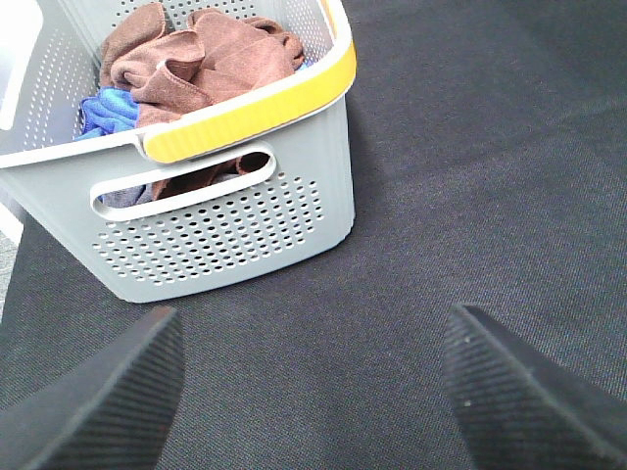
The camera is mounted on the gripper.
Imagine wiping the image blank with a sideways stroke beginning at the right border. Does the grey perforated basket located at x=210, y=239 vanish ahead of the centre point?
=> no
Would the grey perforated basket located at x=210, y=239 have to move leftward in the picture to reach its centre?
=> no
